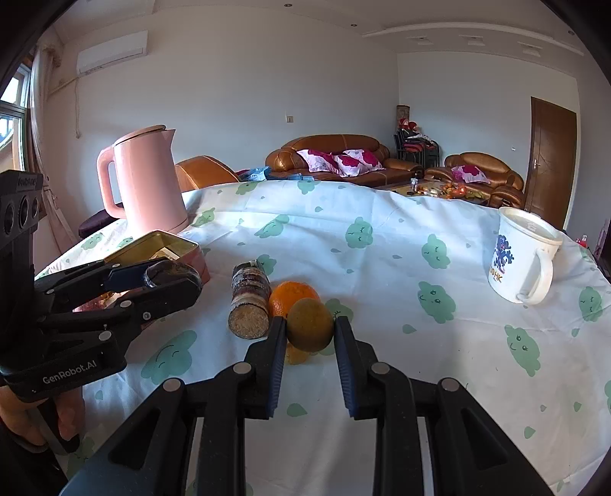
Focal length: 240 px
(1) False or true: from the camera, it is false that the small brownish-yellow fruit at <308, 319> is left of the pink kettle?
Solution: true
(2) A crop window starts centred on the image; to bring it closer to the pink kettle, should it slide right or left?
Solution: left
